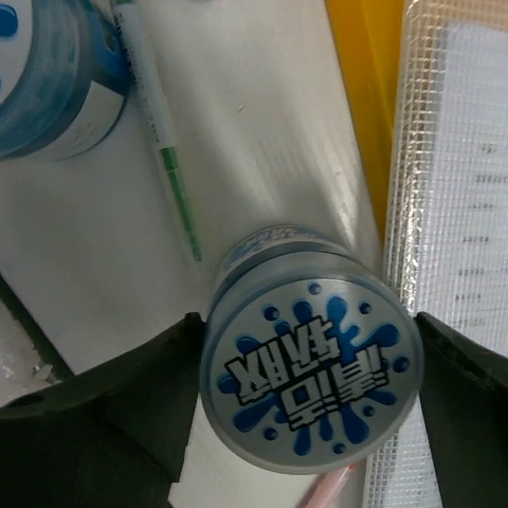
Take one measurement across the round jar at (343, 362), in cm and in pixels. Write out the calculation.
Physical size: about 6.2 cm
Edges: (207, 330), (420, 380)
Size in the image = sqrt((420 - 207)^2 + (380 - 330)^2) = 219 px
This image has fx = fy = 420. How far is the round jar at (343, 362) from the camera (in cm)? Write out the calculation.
Depth = focal length * physical size / size in the image = 420 * 6.2 / 219 = 11.9 cm
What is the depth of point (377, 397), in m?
0.118
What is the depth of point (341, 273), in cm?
10.9
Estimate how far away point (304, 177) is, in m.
0.169
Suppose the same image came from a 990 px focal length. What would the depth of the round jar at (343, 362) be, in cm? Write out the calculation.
Depth = focal length * physical size / size in the image = 990 * 6.2 / 219 = 28.0 cm
